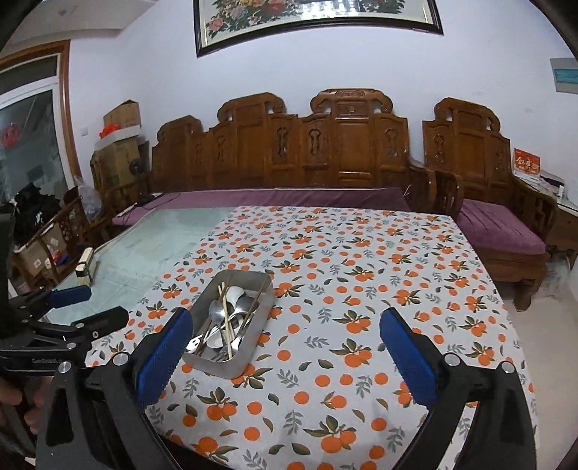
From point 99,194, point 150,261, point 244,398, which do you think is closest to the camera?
point 244,398

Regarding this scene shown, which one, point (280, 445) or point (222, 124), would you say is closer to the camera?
point (280, 445)

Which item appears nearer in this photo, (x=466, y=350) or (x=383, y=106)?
(x=466, y=350)

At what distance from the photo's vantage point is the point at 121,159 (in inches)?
62.38

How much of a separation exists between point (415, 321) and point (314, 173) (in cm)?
121.6

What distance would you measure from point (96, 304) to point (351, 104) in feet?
5.195

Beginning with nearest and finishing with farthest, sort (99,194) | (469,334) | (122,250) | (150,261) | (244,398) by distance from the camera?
1. (244,398)
2. (469,334)
3. (150,261)
4. (122,250)
5. (99,194)

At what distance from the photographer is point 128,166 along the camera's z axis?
1.666 metres

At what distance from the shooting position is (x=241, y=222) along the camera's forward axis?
805 mm

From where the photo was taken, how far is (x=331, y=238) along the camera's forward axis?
0.639 metres

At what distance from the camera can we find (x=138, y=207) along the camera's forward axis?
1559mm

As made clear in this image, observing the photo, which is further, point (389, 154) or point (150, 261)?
point (389, 154)

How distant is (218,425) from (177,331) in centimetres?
25.3

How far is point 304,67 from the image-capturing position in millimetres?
1235

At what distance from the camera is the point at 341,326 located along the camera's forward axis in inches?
14.70

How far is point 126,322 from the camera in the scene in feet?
0.475

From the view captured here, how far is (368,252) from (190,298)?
1.454 feet

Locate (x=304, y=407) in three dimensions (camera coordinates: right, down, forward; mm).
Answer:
(22, 232, 247)

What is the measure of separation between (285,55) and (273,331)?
1626mm

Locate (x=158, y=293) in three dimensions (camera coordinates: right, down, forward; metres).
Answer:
(-0.319, 0.140, 0.487)

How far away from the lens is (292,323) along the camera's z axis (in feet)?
1.280

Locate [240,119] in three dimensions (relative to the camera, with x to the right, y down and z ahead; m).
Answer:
(-0.340, -0.828, 1.490)

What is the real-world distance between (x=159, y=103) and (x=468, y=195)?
2.563m
